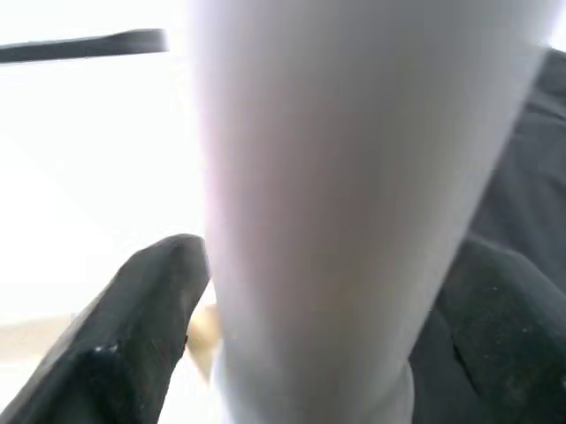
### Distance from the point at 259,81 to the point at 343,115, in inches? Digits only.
0.8

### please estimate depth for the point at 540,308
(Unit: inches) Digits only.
2.4

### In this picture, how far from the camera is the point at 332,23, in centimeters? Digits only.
7.5

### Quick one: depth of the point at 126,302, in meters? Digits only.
0.061

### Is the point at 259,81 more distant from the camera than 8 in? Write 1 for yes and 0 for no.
0

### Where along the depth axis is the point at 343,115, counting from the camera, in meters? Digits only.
0.074

